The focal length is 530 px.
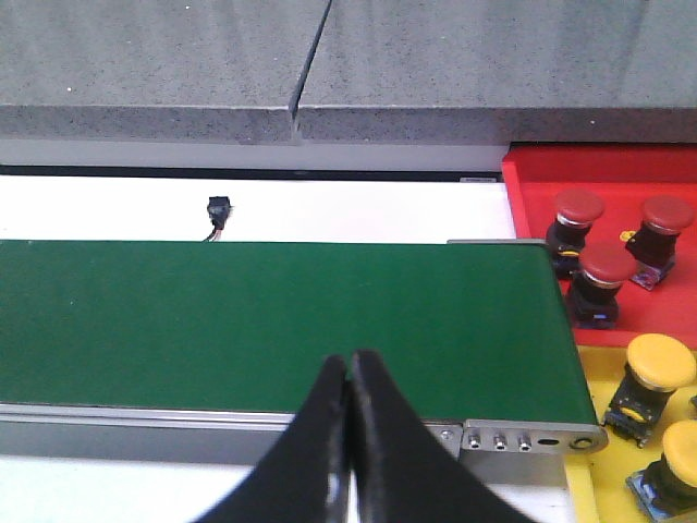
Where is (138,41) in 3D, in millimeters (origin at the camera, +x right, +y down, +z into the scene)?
(-256, -257, 672)

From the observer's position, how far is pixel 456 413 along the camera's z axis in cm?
31.6

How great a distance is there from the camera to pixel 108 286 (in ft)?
1.331

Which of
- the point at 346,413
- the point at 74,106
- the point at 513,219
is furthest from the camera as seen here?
the point at 74,106

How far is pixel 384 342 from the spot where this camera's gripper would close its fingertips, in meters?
0.241

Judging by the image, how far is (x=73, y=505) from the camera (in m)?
0.361

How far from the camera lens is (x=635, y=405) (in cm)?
34.4

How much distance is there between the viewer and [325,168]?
604 millimetres

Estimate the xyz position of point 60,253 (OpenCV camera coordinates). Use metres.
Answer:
(-0.229, 0.004, 0.435)

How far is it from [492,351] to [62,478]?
306 millimetres

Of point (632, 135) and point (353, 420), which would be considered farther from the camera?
point (632, 135)

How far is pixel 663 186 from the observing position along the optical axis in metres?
0.559

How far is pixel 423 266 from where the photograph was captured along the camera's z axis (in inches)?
15.80

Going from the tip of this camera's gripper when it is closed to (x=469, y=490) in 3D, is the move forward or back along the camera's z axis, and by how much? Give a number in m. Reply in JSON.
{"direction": "back", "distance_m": 0.051}

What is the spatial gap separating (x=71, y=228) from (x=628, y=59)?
2.011ft

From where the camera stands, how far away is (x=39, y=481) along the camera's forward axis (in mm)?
373

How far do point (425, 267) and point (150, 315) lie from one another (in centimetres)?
20.2

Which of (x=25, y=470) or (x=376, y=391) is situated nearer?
(x=376, y=391)

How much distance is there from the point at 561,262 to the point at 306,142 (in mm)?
279

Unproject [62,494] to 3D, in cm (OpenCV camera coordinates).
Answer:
(-19.1, 16.6, 36.6)

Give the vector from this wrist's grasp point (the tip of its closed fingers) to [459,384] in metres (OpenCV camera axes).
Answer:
(0.067, 0.051, 0.213)

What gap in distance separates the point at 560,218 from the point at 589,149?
0.153 meters

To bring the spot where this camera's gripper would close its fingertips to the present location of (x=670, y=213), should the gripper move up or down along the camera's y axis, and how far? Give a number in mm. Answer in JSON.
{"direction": "up", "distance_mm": 60}

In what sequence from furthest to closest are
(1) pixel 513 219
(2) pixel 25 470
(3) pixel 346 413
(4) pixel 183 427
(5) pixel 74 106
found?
1. (5) pixel 74 106
2. (1) pixel 513 219
3. (2) pixel 25 470
4. (4) pixel 183 427
5. (3) pixel 346 413

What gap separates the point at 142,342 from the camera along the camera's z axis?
36.6 centimetres

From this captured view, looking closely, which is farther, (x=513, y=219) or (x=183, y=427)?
(x=513, y=219)

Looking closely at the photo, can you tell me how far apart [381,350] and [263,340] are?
3.16 inches
